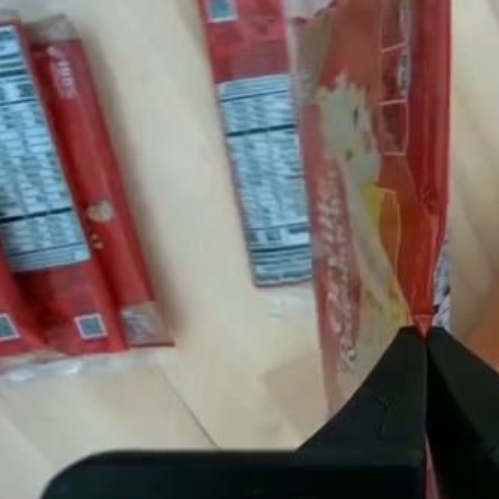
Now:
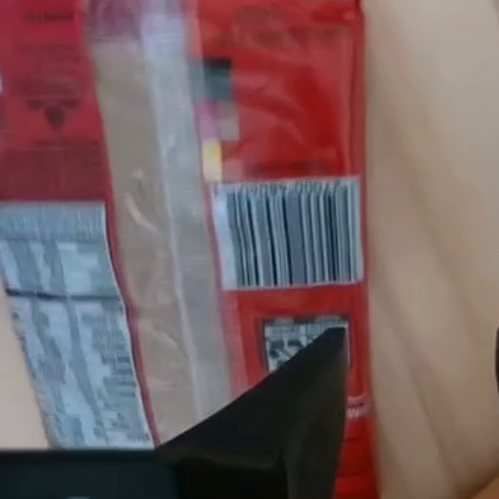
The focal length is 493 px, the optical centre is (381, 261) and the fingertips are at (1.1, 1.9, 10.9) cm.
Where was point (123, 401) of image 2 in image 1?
[297, 189]
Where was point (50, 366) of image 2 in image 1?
[252, 176]
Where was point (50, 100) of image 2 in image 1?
[262, 20]
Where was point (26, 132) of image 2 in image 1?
[247, 39]
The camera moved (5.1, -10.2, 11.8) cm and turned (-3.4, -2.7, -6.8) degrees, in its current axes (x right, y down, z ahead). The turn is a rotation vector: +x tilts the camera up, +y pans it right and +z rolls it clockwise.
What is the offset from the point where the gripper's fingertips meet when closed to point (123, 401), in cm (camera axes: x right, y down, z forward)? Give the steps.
Same point in image 1: (297, 189)
Lens distortion: small
Without the rotation = (297, 189) rotated by (3.4, 2.7, 6.8) degrees = (331, 151)
Disparity in y = 151 - 401 = -250 px
Pixels from centre = 151 - 261 = -110 px
Depth = (focal length * move down - pixels from centre * move ahead) / disparity = (493 * (-10.2) - (-110) * 11.8) / (-250) = (-5028.6 - (-1298)) / (-250) = -3730.6 / (-250) = 14.9 cm
Right of the camera = (x - centre x) * depth / focal length = (123 - 381) * 14.9 / 493 = -7.8 cm
Down from the camera = (y - centre y) * depth / focal length = (401 - 261) * 14.9 / 493 = 4.2 cm
From the fingertips = (right, down, depth) - fingertips = (-7.8, 4.2, 14.9) - (1.1, 1.9, 10.9) = (-8.9, 2.3, 4.0) cm
Would the fingertips close on that exact spot? no
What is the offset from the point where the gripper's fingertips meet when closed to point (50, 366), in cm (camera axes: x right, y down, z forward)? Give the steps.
Same point in image 1: (252, 176)
Lens distortion: small
Without the rotation = (252, 176) rotated by (3.4, 2.7, 6.8) degrees = (288, 133)
Disparity in x = 288 - 50 = 238 px
Pixels from centre = 288 - 381 = -93 px
Depth = (focal length * move right - pixels from centre * move ahead) / disparity = (493 * 5.1 - (-93) * 11.8) / 238 = (2514.3 - (-1097.4)) / 238 = 3611.7 / 238 = 15.2 cm
Right of the camera = (x - centre x) * depth / focal length = (50 - 381) * 15.2 / 493 = -10.2 cm
Down from the camera = (y - centre y) * depth / focal length = (366 - 261) * 15.2 / 493 = 3.2 cm
From the fingertips = (right, down, depth) - fingertips = (-10.2, 3.2, 15.2) - (1.1, 1.9, 10.9) = (-11.3, 1.3, 4.3) cm
Would the fingertips close on that exact spot? no
